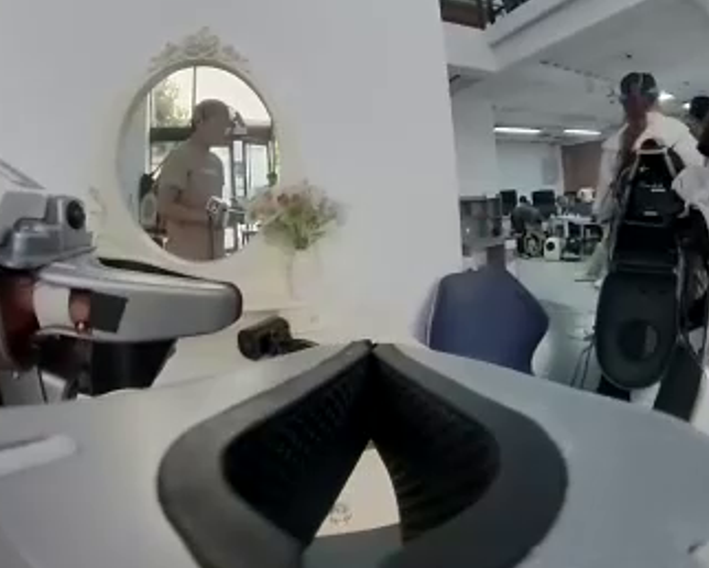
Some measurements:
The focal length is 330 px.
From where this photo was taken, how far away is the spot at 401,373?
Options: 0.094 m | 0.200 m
0.094 m

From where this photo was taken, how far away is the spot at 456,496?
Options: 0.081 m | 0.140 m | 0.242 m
0.081 m

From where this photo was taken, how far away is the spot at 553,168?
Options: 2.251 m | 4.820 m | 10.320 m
4.820 m

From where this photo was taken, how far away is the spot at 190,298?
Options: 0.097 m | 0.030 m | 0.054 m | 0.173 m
0.173 m

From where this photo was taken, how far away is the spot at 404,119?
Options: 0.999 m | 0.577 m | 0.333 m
0.999 m

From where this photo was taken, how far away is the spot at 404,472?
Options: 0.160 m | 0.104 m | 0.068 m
0.104 m

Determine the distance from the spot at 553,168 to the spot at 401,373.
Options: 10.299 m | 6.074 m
6.074 m

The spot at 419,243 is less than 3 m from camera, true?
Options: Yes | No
Yes

